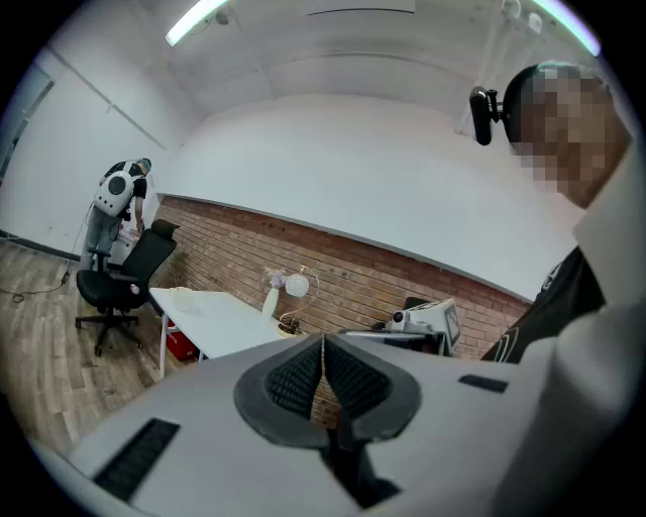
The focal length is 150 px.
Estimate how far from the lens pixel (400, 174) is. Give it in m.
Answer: 0.870 m.
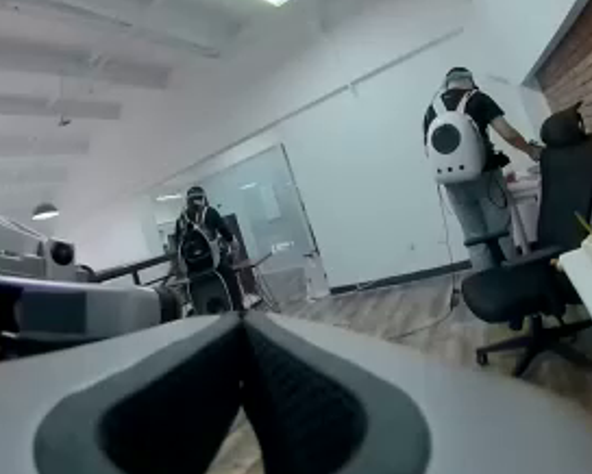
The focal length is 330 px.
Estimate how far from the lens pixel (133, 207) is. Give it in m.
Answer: 5.086 m.
